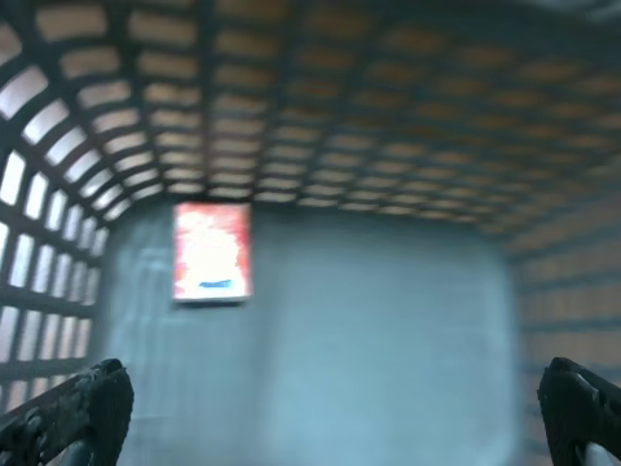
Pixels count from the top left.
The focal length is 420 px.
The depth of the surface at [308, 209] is 356 mm.
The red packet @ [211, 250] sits 317 mm from the camera.
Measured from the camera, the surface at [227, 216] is 325 mm away.
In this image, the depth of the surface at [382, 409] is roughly 337 mm.
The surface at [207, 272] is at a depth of 312 mm.
